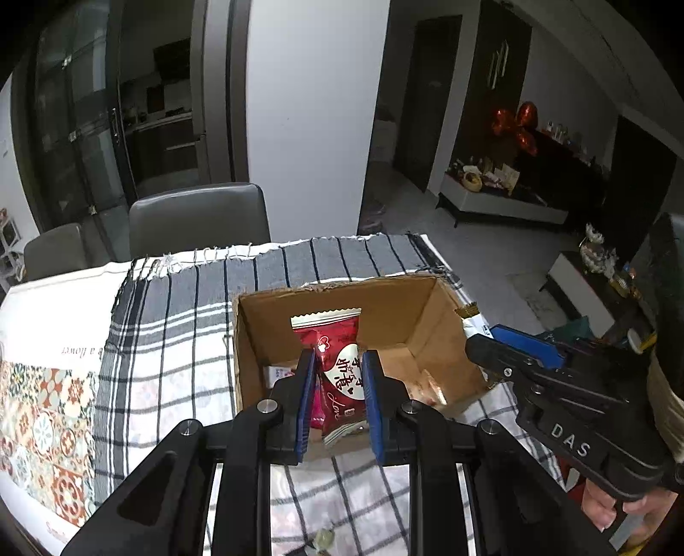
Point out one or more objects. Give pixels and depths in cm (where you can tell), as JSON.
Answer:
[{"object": "open cardboard box", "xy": [432, 325], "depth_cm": 32.3}, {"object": "red snack packet", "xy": [338, 368], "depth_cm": 11.8}, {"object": "small snack", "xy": [323, 537]}, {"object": "patterned mat", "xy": [39, 411]}, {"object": "checked cloth", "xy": [171, 325], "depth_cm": 38.2}]

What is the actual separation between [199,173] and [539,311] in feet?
8.05

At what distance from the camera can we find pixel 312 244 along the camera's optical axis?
564 millimetres

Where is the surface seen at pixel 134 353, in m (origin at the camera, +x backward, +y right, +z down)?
(-0.332, -0.340, 0.104)

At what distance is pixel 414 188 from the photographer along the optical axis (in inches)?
105.80

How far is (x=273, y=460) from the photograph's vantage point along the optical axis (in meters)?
0.07

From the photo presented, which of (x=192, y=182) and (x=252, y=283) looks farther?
(x=192, y=182)

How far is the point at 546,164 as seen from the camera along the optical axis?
6.408 feet

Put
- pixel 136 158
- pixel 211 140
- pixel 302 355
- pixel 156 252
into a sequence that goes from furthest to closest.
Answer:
pixel 136 158 → pixel 211 140 → pixel 156 252 → pixel 302 355

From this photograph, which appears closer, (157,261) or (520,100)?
(157,261)

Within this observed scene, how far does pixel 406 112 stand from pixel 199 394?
3432 mm

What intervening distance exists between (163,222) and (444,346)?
62.8cm

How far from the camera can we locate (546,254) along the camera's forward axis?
2.13m

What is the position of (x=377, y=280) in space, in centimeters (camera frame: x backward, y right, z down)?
(-27.7, 4.1, -1.1)

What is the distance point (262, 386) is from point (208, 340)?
138 mm

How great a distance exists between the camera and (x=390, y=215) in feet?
7.12

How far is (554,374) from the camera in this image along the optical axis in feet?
0.28

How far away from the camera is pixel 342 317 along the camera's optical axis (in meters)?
0.13
